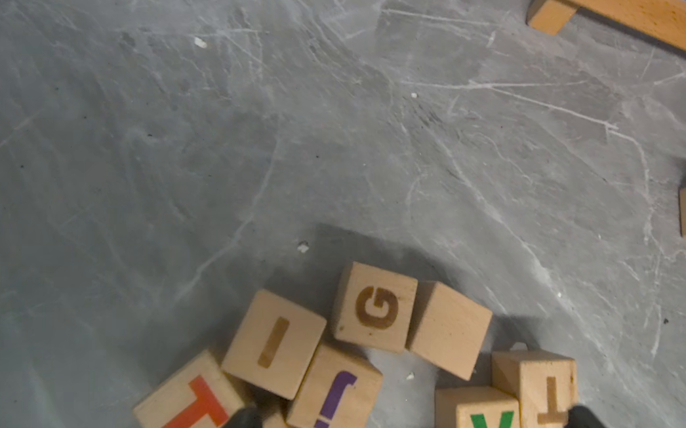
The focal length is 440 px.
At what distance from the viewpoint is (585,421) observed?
8.5cm

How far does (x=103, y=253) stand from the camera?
20.5 centimetres

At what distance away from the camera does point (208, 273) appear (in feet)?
0.683

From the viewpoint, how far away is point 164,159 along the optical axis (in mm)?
212

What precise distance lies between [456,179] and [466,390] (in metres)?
0.096

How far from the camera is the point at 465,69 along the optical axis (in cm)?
23.5

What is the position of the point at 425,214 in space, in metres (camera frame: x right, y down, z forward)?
(0.043, 0.000, 0.223)

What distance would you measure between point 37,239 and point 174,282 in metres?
0.054

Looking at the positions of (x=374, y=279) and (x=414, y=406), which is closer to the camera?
(x=374, y=279)

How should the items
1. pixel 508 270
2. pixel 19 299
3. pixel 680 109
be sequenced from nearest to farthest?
pixel 19 299, pixel 508 270, pixel 680 109

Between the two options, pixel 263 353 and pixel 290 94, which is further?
pixel 290 94

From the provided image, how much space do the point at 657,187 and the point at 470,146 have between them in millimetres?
127

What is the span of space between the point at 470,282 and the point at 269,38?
0.503 feet

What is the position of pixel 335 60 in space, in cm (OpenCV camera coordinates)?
(-0.3, -7.5, 22.7)

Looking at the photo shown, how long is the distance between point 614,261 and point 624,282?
0.013 metres

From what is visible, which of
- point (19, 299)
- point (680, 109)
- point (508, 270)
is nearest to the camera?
point (19, 299)

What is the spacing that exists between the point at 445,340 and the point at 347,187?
82mm

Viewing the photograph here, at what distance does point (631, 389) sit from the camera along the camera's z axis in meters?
0.224

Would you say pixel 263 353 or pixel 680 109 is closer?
pixel 263 353

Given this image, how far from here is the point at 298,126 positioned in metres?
0.221

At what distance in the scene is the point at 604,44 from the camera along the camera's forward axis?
9.81 inches

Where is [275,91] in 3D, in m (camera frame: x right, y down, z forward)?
(-0.031, -0.057, 0.222)

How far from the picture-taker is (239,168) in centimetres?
21.5
